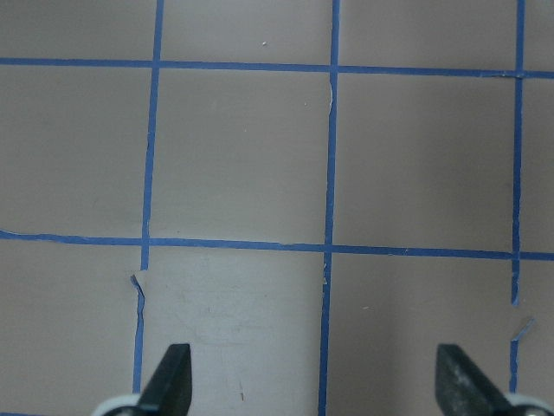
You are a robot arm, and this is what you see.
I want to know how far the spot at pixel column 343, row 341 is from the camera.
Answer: 0.517 m
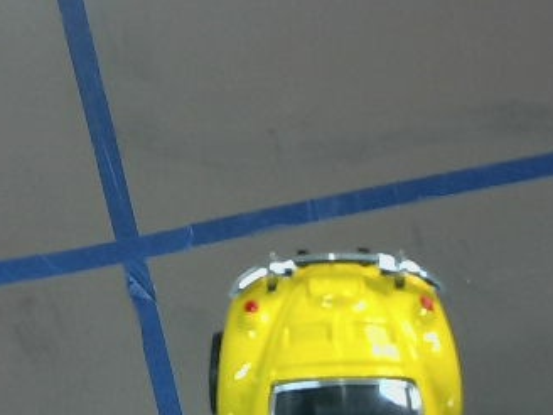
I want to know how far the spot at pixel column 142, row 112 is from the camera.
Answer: 0.319 m
